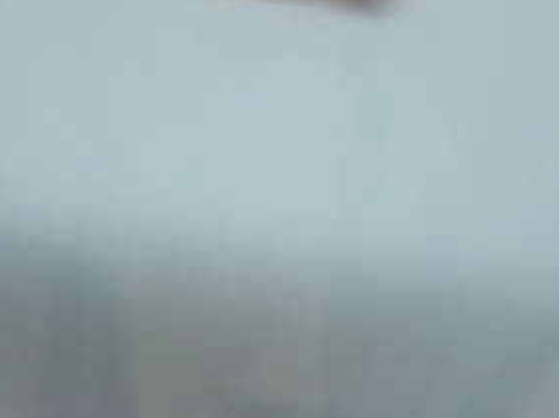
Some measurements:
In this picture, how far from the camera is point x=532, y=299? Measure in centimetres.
approximately 8.8 centimetres

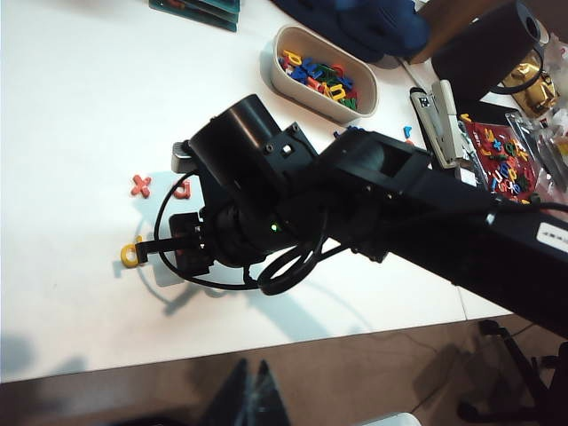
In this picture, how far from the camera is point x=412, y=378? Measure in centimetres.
approximately 145.2 centimetres

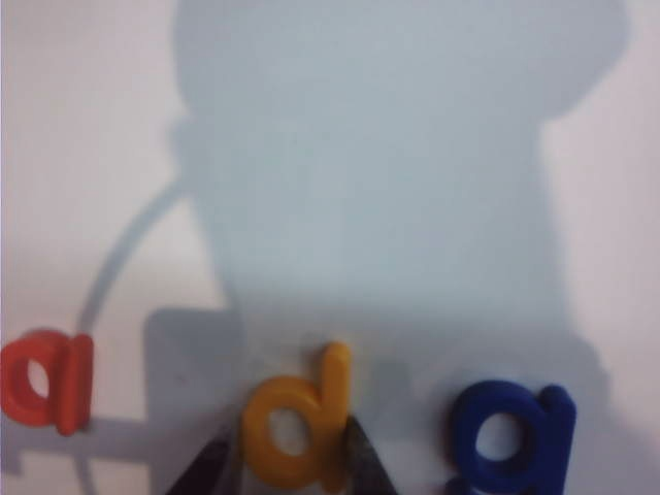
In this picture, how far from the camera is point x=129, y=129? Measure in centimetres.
approximately 9.4 centimetres

